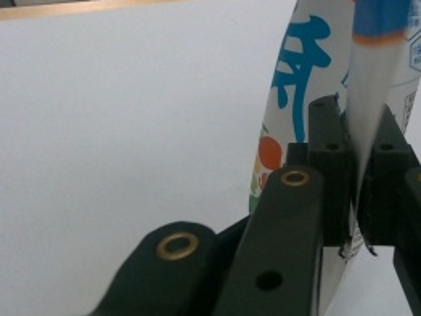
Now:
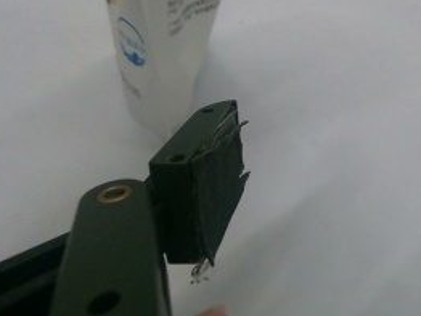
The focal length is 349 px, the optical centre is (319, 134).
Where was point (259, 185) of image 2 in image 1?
out of view
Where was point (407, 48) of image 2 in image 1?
out of view
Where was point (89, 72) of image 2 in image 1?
hidden
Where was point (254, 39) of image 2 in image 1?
hidden
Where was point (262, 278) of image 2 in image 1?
out of view
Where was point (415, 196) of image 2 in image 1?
out of view
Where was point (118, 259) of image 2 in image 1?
on the gripper
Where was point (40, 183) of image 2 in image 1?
out of view
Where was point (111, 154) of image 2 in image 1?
out of view
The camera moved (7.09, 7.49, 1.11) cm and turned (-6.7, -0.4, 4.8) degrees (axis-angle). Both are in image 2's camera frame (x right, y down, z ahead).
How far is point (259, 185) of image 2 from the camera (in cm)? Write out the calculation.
Same point in image 1: out of view, so can't triangulate
Estimated depth ≈ 15.1 cm
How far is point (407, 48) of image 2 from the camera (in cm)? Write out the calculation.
Same point in image 1: out of view, so can't triangulate
Estimated depth ≈ 23.4 cm
